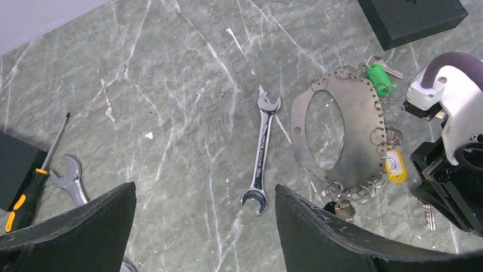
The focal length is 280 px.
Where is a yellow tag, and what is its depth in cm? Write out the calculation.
Location: (393, 164)
Opposite edges: (389, 150), (400, 182)
Span in the image = sqrt((400 - 389)^2 + (182 - 150)^2) = 34 px
Actual span: about 4.3 cm
Distance from the camera = focal length * actual span / span in the image = 280 * 4.3 / 34 = 35.4 cm
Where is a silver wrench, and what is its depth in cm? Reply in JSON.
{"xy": [255, 193], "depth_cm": 37.1}
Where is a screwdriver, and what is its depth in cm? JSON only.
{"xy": [22, 215], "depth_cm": 39.8}
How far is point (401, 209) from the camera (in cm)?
34.1
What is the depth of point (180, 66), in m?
0.437
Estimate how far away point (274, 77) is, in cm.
40.7
